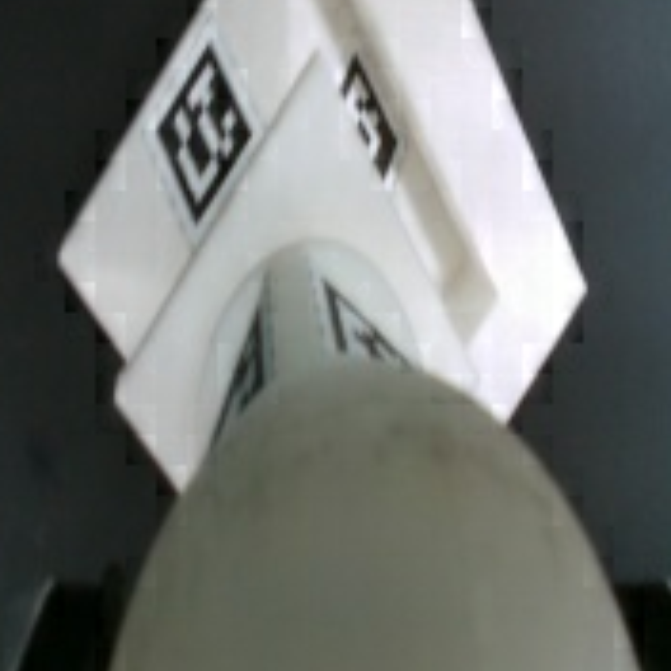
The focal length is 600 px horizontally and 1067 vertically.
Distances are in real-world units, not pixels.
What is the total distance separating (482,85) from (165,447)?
0.094 metres

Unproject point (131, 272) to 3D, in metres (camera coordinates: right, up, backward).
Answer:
(-0.055, 0.010, -0.161)

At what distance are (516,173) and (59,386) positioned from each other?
0.451ft

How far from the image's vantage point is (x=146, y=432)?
12.2 centimetres

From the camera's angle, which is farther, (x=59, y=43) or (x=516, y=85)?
(x=516, y=85)

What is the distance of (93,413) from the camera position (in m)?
0.184

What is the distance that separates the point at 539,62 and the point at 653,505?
0.112m

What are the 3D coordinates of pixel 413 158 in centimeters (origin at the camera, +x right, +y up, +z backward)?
(2.3, 2.9, -17.5)

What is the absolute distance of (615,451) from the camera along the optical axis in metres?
0.228

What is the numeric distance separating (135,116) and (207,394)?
70mm

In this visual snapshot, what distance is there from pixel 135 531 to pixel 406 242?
0.116m

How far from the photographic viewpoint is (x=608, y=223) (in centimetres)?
20.8

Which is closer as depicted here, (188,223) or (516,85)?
(188,223)

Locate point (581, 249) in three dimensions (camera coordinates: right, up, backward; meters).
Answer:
(0.083, 0.016, -0.208)

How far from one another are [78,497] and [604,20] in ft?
0.612

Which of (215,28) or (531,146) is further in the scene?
(531,146)

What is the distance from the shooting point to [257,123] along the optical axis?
6.01 inches

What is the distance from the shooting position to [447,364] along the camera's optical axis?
13.4cm

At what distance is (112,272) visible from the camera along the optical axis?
16.1cm

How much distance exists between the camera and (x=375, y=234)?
0.123m

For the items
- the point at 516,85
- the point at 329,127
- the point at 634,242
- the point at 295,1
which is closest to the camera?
the point at 329,127

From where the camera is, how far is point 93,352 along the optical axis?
18.0 cm

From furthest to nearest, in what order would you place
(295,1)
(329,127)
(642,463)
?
(642,463)
(295,1)
(329,127)
